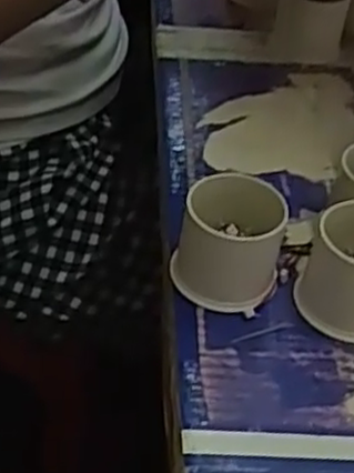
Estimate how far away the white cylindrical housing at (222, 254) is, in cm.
42.2
